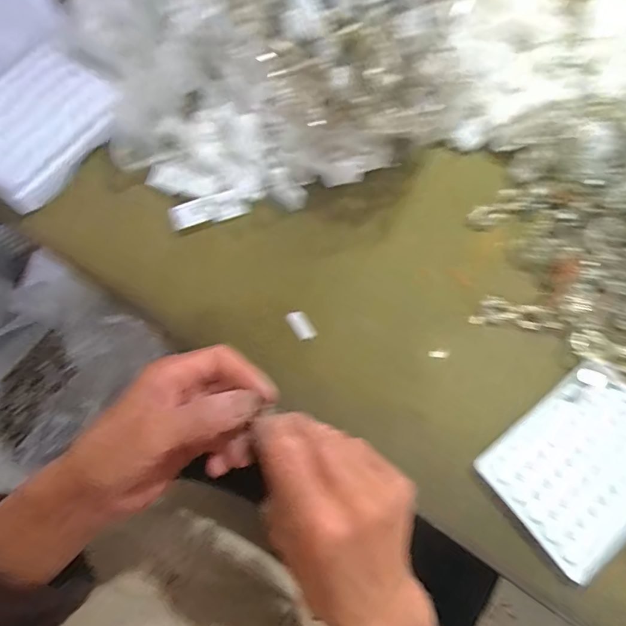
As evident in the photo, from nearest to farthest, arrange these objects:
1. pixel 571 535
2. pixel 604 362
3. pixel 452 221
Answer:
pixel 571 535, pixel 604 362, pixel 452 221

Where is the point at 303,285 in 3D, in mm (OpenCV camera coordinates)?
(-7, -22, 368)

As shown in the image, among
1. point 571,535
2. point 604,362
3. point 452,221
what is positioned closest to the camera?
point 571,535

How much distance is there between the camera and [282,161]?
373mm

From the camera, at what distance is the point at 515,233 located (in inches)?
14.60

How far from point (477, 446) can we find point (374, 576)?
123 mm

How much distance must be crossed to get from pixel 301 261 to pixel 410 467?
17.9 centimetres

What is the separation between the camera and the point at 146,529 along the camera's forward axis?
1.308 feet

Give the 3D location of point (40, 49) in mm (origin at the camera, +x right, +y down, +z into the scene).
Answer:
(-228, -221, 401)

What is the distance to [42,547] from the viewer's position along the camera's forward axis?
276 millimetres

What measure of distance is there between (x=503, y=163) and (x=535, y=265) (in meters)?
0.102

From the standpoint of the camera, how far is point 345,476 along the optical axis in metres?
0.231

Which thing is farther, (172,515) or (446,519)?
(172,515)

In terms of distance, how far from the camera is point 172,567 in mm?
389

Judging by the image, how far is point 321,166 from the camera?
0.377 meters

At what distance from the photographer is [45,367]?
817 millimetres

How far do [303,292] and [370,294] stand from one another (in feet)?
0.175

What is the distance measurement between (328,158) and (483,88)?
0.156 meters

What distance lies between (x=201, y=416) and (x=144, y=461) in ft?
0.131

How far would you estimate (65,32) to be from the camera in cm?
39.6

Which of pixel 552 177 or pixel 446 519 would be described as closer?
pixel 446 519

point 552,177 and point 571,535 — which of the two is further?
point 552,177

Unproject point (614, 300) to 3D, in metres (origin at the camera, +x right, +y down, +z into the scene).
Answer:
(0.227, -0.009, 0.336)
